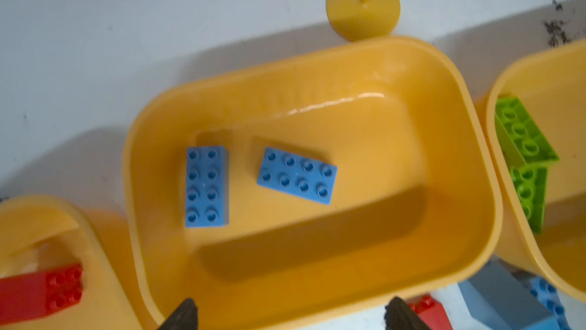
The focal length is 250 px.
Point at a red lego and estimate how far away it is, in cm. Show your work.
Pixel: (39, 293)
Edge pixels: (33, 273), (42, 317)
Size in the image = sqrt((42 - 33)^2 + (317 - 273)^2) = 45 px
Actual size: about 3.2 cm
Distance from the camera = focal length * actual size / size in the image = 250 * 3.2 / 45 = 17.8 cm
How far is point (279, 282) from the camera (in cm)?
20.9
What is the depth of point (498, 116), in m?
0.226
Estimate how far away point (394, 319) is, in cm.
8.8
